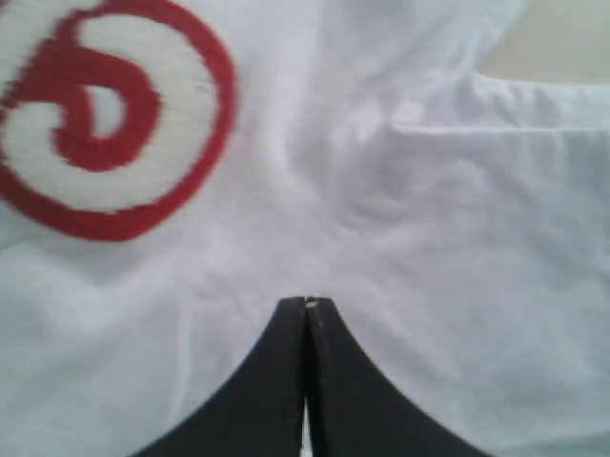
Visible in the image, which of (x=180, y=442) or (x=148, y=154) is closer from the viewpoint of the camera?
(x=180, y=442)

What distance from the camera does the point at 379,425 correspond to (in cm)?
6.6

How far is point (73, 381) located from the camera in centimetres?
18.4

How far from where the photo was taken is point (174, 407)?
0.182 m

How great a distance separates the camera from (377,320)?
0.597 feet

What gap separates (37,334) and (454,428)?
165mm

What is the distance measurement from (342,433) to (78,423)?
159 millimetres

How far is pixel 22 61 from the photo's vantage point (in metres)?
0.195

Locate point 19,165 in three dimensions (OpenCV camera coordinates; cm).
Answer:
(-11.4, -1.7, 19.1)

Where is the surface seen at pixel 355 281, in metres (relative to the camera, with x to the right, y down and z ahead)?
(0.021, 0.029, 0.186)

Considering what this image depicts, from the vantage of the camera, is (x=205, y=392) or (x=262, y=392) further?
(x=205, y=392)

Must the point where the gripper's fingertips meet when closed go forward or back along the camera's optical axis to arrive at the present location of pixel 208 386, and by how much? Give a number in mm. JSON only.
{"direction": "forward", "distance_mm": 63}

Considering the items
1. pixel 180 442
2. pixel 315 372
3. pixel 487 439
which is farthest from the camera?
pixel 487 439

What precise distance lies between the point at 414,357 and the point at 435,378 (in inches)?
0.46

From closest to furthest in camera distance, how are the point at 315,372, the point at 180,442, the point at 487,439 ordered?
the point at 180,442 → the point at 315,372 → the point at 487,439

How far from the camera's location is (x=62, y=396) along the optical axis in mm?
183

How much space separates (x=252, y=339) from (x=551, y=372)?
0.378 ft

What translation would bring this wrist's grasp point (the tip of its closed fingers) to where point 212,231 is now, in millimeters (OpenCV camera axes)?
(-39, -22, 70)

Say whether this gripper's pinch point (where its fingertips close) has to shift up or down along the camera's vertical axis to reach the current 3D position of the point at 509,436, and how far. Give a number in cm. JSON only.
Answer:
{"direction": "down", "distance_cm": 5.5}

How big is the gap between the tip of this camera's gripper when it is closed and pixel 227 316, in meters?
0.072

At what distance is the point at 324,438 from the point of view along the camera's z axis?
0.064 meters

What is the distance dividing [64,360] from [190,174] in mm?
87

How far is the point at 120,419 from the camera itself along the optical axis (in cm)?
18.2

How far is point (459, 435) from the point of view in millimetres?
181

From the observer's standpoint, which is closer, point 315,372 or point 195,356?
point 315,372

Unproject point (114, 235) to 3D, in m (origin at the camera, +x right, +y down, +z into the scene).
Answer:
(-0.075, 0.011, 0.189)
